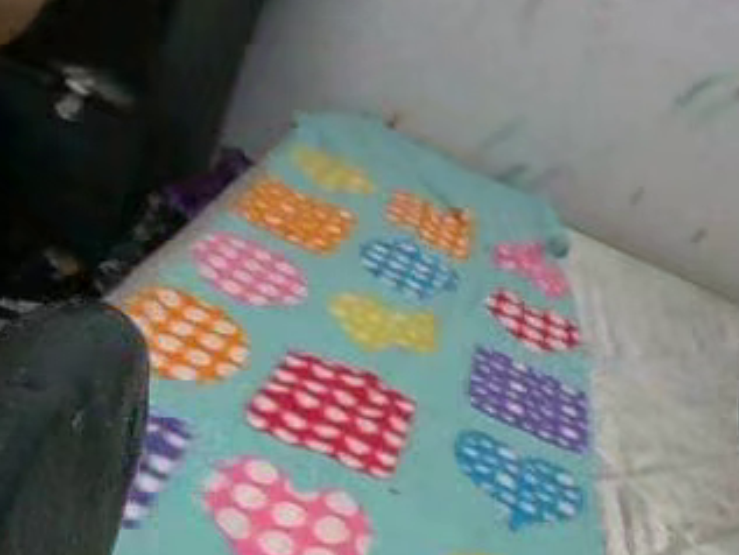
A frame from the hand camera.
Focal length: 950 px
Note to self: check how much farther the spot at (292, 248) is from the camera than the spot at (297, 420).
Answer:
10.1 in.
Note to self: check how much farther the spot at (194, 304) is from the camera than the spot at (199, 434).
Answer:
5.9 in.
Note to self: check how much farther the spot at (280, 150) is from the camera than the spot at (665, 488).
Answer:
13.0 in.
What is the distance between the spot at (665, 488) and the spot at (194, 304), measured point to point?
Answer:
19.4 in.
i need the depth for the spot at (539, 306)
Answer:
46.5 in.
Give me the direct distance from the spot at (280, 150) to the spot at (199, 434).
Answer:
24.1 in.
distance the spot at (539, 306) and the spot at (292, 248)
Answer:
13.2 in.
